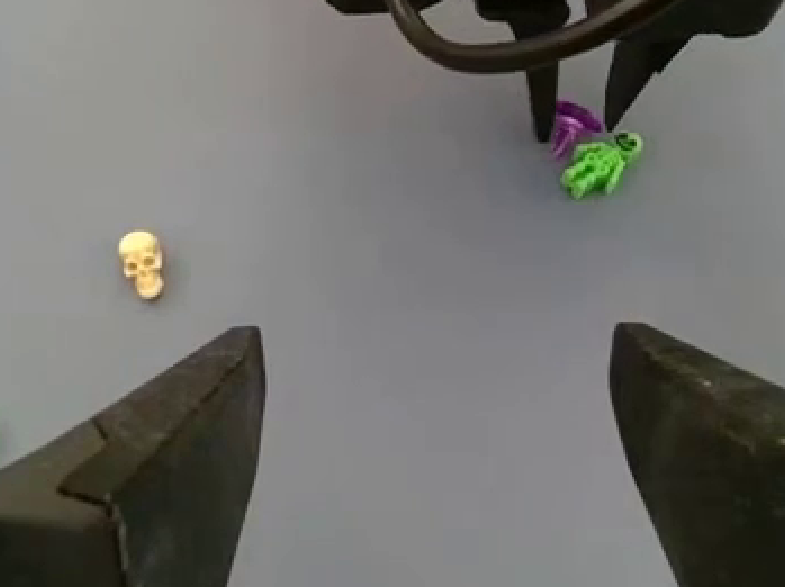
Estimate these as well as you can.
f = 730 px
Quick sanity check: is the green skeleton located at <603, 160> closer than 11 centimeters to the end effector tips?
No.
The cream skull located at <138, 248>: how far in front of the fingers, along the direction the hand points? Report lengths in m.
0.145 meters.
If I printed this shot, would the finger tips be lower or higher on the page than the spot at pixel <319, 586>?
Higher.
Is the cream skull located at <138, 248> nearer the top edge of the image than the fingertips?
Yes.
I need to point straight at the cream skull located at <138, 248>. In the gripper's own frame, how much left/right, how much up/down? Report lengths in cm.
9.3 centimeters to the left / 3.5 centimeters down.
